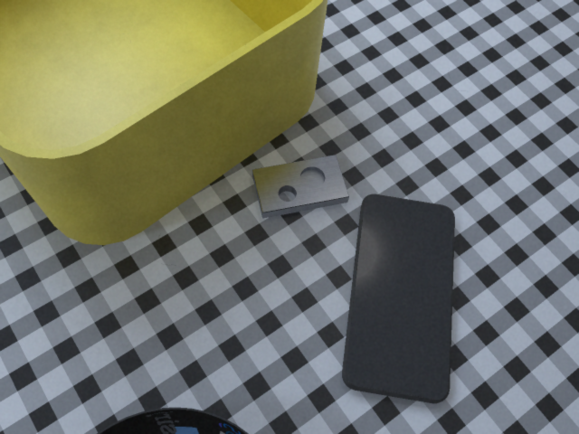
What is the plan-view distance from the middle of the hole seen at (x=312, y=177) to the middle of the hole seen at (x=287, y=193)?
2.6 centimetres
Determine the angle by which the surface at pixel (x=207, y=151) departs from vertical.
0 deg
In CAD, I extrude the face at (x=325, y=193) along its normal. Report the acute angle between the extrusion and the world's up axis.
0 deg
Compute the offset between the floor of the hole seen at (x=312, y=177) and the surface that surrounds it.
0.5 centimetres
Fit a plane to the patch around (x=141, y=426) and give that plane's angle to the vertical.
19 deg
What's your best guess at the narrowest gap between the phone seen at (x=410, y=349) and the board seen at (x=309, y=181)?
1.1 centimetres
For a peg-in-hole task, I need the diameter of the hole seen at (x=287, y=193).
1.5 centimetres
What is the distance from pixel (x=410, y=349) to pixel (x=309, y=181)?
15.5 centimetres
